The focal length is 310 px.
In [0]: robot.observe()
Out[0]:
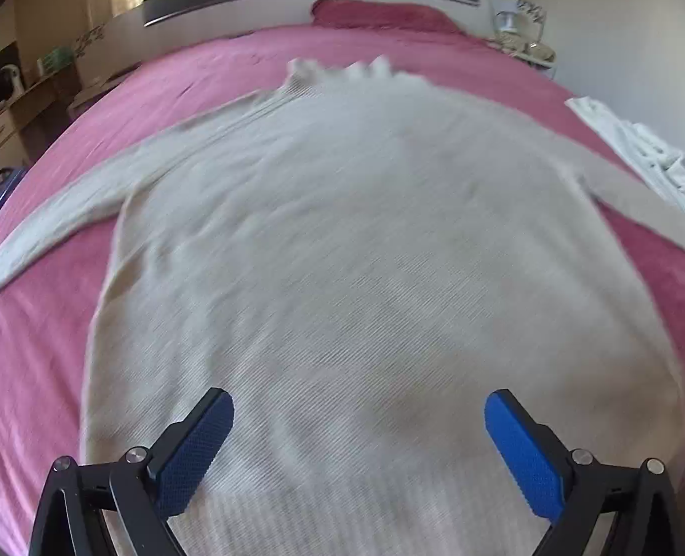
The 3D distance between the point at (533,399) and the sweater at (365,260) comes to 13.6 centimetres.
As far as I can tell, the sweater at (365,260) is 19.9 centimetres from the camera.
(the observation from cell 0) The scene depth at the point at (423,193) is 24.1 centimetres.
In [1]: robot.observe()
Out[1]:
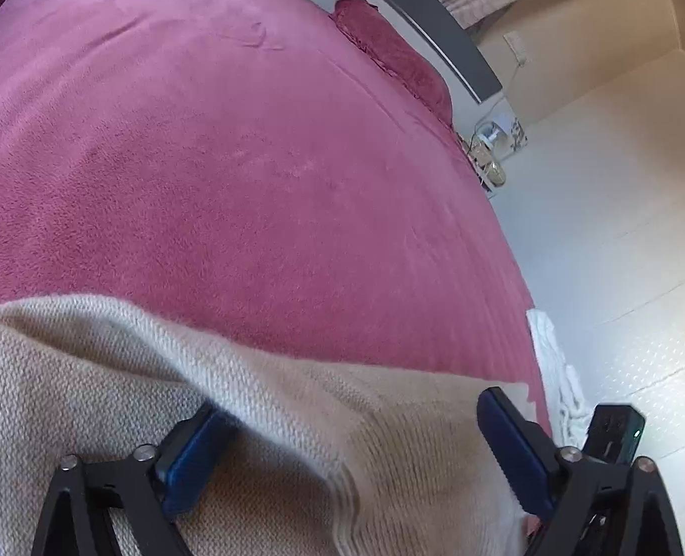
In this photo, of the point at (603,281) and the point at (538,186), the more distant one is the point at (538,186).
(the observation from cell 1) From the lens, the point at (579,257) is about 135.1 centimetres away.
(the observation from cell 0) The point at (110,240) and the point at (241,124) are 19.9 centimetres apart.
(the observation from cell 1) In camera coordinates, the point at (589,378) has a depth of 117.9 centimetres.
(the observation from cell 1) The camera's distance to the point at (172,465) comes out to 6.1 centimetres.
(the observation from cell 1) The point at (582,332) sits 126.4 centimetres from the camera.
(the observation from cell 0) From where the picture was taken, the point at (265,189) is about 24.3 centimetres away.
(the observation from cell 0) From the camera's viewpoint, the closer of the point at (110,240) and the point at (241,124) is the point at (110,240).
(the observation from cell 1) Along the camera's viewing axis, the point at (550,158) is 153.7 centimetres out.
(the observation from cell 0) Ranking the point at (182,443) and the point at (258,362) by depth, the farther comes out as the point at (258,362).
